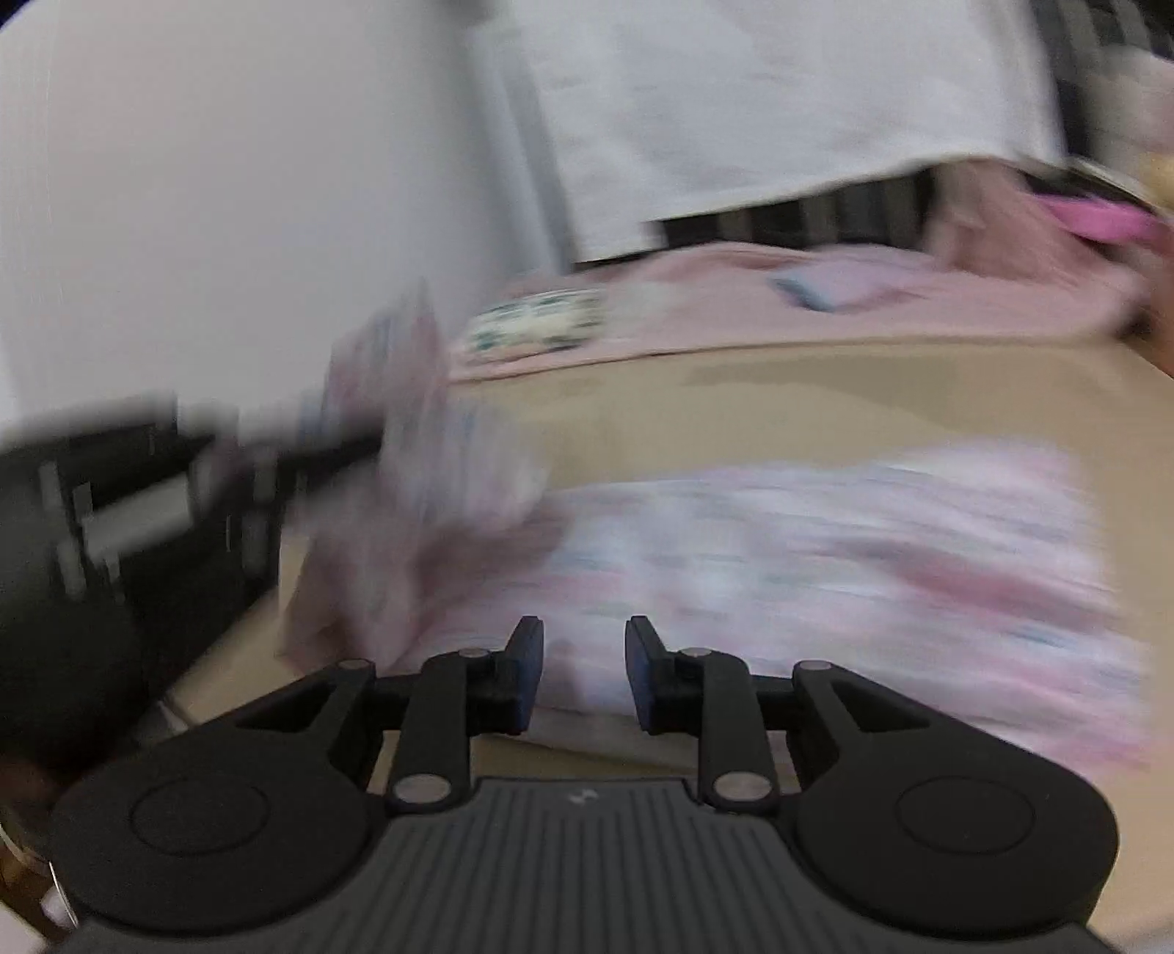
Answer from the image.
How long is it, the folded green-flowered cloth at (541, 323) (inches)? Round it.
7in or so.
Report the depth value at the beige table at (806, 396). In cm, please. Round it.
The beige table at (806, 396) sits about 38cm away.
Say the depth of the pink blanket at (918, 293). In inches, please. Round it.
The camera is 21in from the pink blanket at (918, 293).
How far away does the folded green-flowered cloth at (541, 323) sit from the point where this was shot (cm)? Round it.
The folded green-flowered cloth at (541, 323) sits about 58cm away.
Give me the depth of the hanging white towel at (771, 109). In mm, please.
The camera is 568mm from the hanging white towel at (771, 109).
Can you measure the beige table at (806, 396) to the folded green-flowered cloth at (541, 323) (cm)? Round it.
31cm
